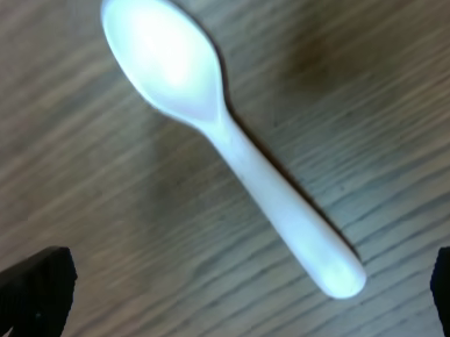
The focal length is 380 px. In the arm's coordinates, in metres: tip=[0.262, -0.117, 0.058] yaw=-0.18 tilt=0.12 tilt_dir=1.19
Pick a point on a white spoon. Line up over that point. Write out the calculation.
White spoon: at (229, 144)
Going straight down, the gripper lands at: (244, 170)
Gap right in the image ~ -0.006 m
Gap up in the image ~ 0.011 m
Image right, in the arm's axes = (cos(yaw), sin(yaw)) = (cos(-0.18), sin(-0.18)) = (0.984, -0.179)
Image up, in the arm's axes = (-sin(yaw), cos(yaw)) = (0.179, 0.984)
Move = gap right * image right + gap up * image up = -0.006 * (0.984, -0.179) + 0.011 * (0.179, 0.984) = (-0.004, 0.012) m
Target = tip + move = (0.262, -0.117) + (-0.004, 0.012) = (0.258, -0.105) m
Length of the move = sqrt((-0.004)**2 + 0.012**2) = 0.013 m
Lined up already (within 0.02 m)? 0.013 < 0.02, so yes
